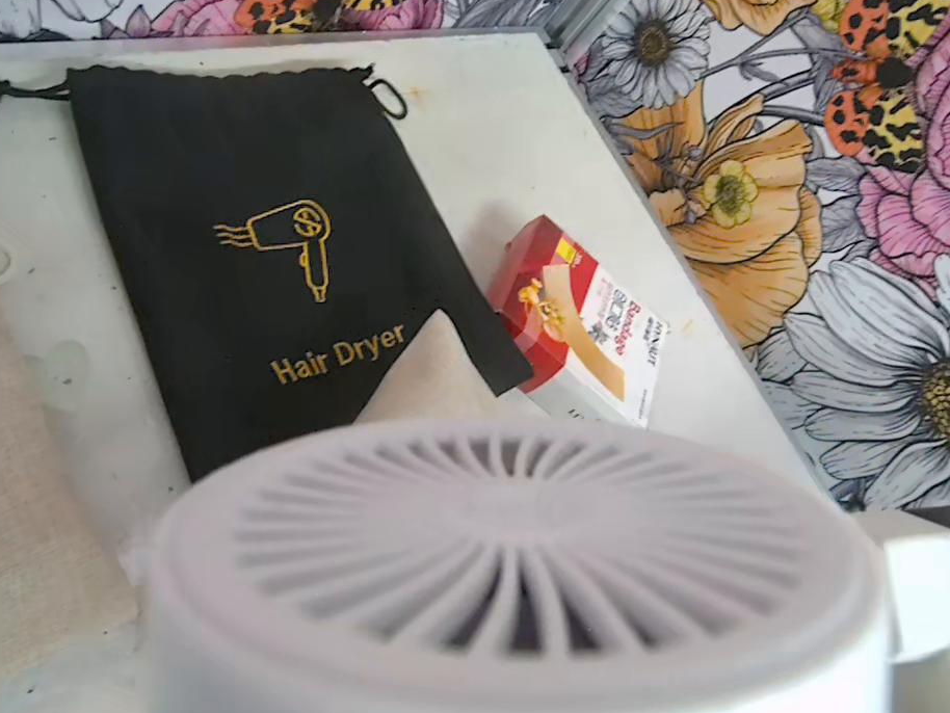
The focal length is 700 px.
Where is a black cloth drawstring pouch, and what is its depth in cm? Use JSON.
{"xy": [281, 239], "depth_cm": 43.2}
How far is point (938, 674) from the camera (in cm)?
18.1
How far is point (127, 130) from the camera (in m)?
0.391
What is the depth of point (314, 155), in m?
0.463
